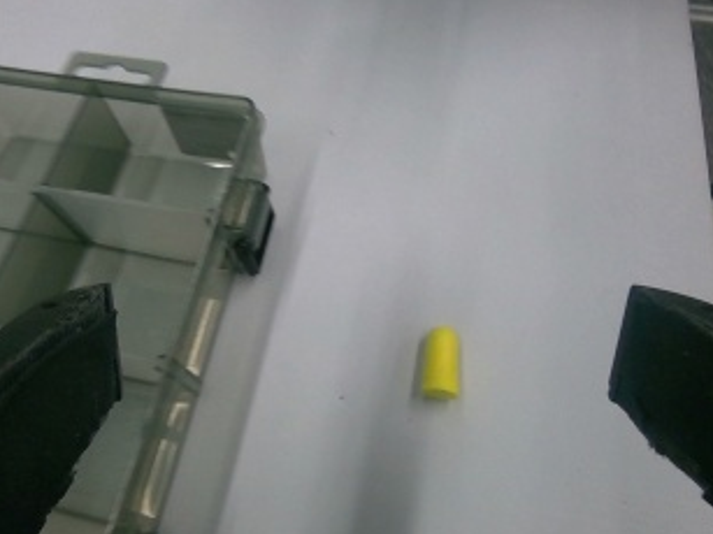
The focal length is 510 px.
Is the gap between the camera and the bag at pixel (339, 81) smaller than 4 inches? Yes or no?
can't see any bag
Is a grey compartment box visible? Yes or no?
yes
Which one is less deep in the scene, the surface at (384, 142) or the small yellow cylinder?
the small yellow cylinder
